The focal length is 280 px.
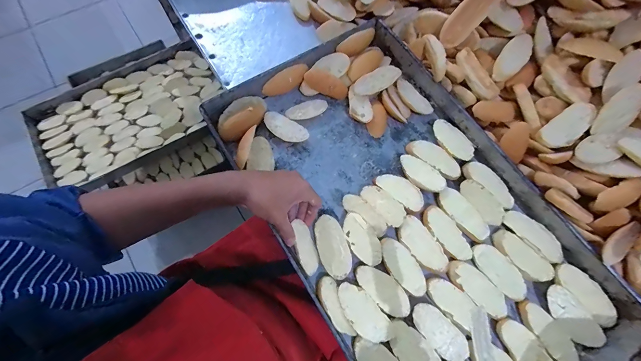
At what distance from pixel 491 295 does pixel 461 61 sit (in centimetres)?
36.0

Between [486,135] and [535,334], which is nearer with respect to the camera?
[535,334]

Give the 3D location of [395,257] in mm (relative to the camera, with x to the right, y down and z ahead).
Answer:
(109, 112, 401)

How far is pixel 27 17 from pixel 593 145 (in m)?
2.105

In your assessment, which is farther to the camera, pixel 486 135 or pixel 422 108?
pixel 422 108

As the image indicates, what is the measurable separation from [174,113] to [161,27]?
1052mm

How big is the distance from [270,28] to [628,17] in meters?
0.572

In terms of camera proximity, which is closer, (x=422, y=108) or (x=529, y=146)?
(x=529, y=146)

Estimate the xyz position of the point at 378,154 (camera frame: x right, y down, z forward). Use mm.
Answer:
(99, -44, 476)

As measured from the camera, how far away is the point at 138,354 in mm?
175

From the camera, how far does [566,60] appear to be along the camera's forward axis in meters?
0.429

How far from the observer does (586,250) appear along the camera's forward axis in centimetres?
38.8

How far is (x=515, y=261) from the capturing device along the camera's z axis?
15.91 inches

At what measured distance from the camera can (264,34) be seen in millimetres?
559

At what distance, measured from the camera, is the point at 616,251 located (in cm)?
36.6

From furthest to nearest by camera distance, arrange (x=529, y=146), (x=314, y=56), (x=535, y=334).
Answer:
(x=314, y=56), (x=529, y=146), (x=535, y=334)

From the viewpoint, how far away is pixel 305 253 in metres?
0.396

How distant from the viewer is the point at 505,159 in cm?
43.0

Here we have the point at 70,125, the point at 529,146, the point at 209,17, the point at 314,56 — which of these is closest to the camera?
the point at 529,146

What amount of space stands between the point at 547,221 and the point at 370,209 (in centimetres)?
26.5

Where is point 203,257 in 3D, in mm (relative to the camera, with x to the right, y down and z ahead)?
(-173, 115, 410)

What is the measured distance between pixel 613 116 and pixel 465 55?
0.221 m

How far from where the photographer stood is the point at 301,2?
56.9 centimetres
